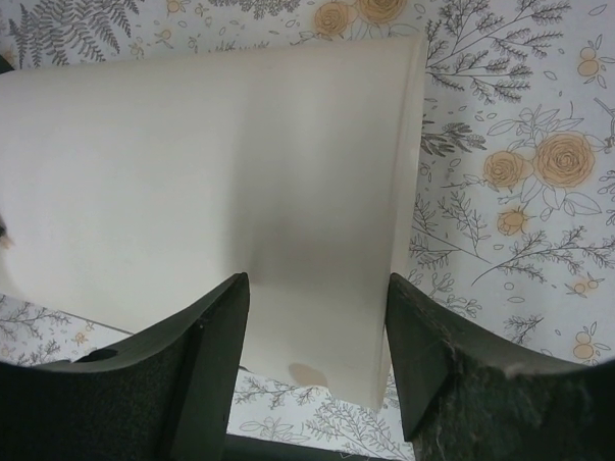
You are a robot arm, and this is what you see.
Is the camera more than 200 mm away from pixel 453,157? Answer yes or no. Yes
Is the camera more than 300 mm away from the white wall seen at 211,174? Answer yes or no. No
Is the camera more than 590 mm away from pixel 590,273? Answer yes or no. No
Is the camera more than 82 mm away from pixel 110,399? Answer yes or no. No
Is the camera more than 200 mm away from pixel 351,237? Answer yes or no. No
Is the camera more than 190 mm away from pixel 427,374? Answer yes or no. No
